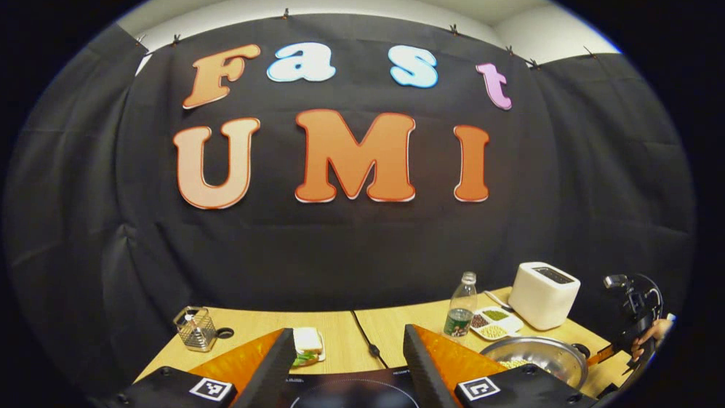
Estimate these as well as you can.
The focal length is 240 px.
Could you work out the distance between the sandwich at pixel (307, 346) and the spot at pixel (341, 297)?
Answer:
Roughly 30.0 centimeters
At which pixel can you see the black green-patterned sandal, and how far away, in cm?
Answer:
I'd need a view that shows the black green-patterned sandal, and this one doesn't.
